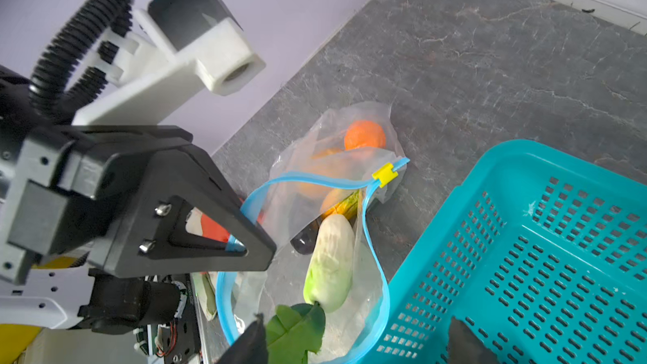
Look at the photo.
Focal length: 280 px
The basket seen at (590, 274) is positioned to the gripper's right.
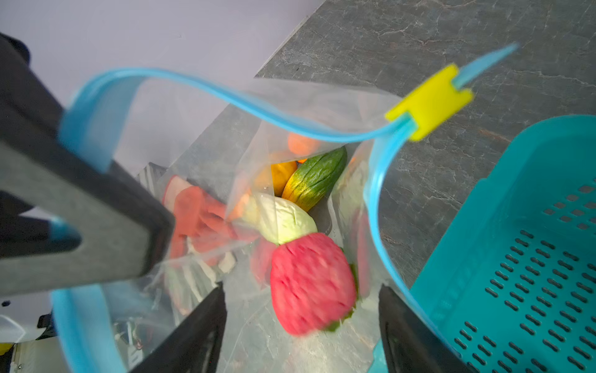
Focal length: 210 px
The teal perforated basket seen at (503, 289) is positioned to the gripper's right.
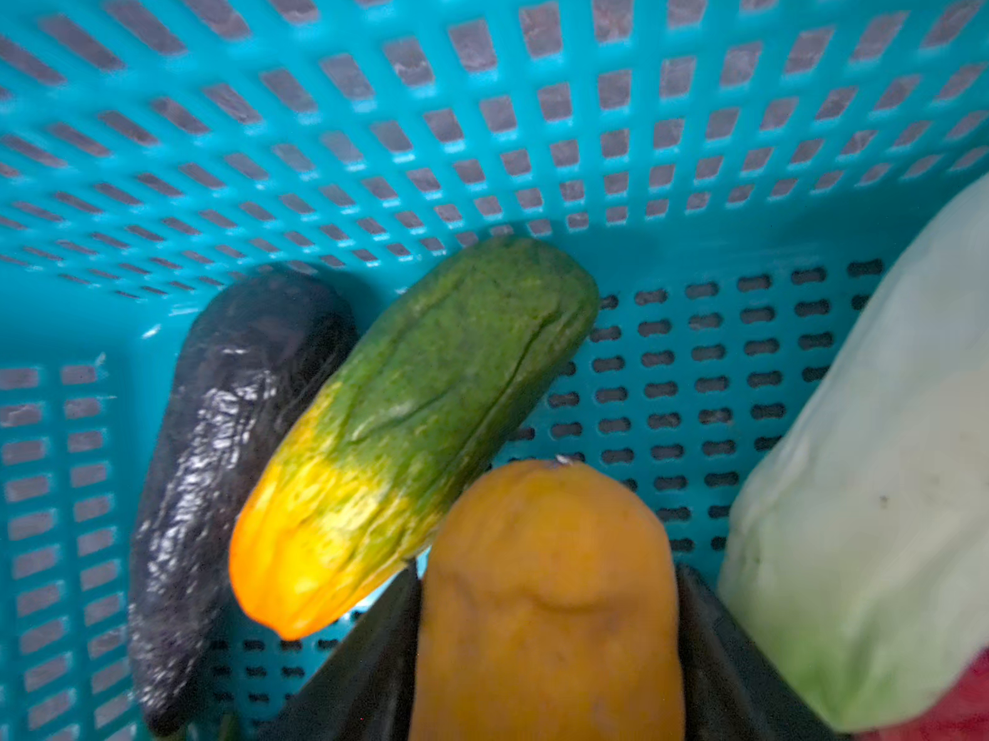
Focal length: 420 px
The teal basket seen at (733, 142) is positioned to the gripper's right.
